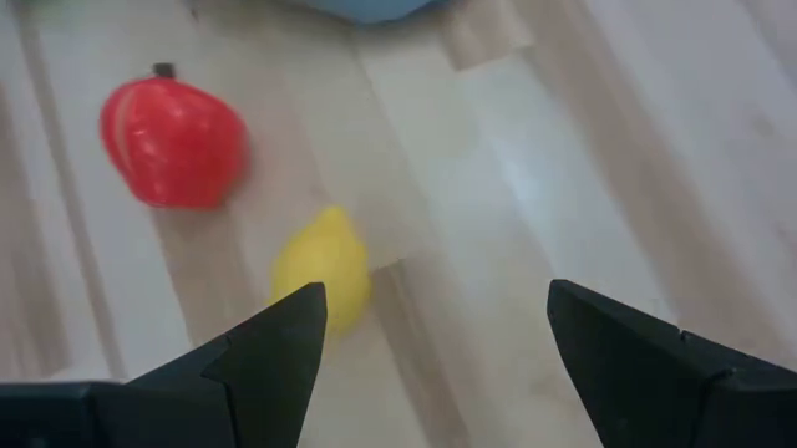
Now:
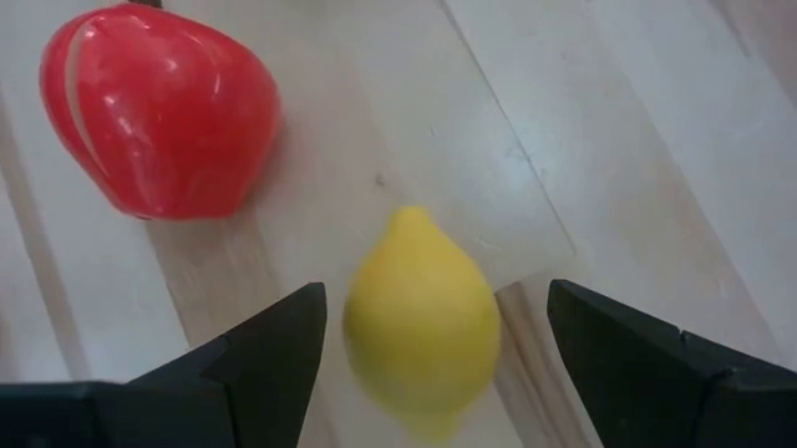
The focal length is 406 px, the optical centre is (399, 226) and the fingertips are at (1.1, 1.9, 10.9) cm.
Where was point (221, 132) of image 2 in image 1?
[206, 154]
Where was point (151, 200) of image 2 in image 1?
[161, 195]
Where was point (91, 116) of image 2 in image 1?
[129, 141]
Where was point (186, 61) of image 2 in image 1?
[187, 111]
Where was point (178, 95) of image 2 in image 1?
[181, 130]
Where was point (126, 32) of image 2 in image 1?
[153, 94]
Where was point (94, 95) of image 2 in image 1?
[131, 129]
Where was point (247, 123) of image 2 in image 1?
[223, 149]
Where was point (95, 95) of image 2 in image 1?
[131, 129]
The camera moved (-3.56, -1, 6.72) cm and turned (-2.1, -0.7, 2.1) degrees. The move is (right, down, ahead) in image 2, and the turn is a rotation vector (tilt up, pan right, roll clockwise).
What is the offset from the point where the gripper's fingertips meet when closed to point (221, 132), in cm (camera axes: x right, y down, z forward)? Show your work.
In image 1: (206, 154)
Lens distortion: small, but there's too little parallax to triangulate reliably
Estimated depth: about 10.4 cm
Right of the camera = (x - centre x) * depth / focal length = (221 - 399) * 10.4 / 406 = -4.6 cm
Down from the camera = (y - centre y) * depth / focal length = (132 - 226) * 10.4 / 406 = -2.4 cm
From the fingertips = (right, down, depth) - fingertips = (-4.6, -2.4, 10.4) - (1.1, 1.9, 10.9) = (-5.7, -4.3, -0.5) cm
Between the fingers? no
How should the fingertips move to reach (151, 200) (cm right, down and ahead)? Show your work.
In image 1: (161, 195)
Lens distortion: small, but there's too little parallax to triangulate reliably
Estimated depth: about 10.5 cm
Right of the camera = (x - centre x) * depth / focal length = (151 - 399) * 10.5 / 406 = -6.4 cm
Down from the camera = (y - centre y) * depth / focal length = (200 - 226) * 10.5 / 406 = -0.7 cm
From the fingertips = (right, down, depth) - fingertips = (-6.4, -0.7, 10.5) - (1.1, 1.9, 10.9) = (-7.5, -2.6, -0.4) cm
Between the fingers? no
